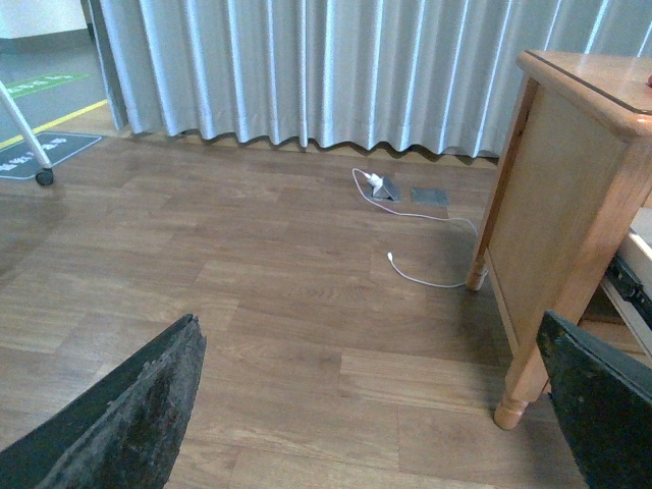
Relative to the camera, the point at column 257, row 346 sits at a depth of 82.5 centimetres.
Of the point at column 222, row 474 and the point at column 247, row 49, the more remote from the camera is the point at column 247, row 49.
Comparing how far the point at column 447, row 255 and the point at column 236, row 440 are from the camera, the nearer is the point at column 236, row 440.
In this photo, of the point at column 287, row 209 and the point at column 124, row 38, the more distant one is the point at column 124, row 38.
From the point at column 247, row 49 to the point at column 236, row 440 it is 138.6 centimetres.
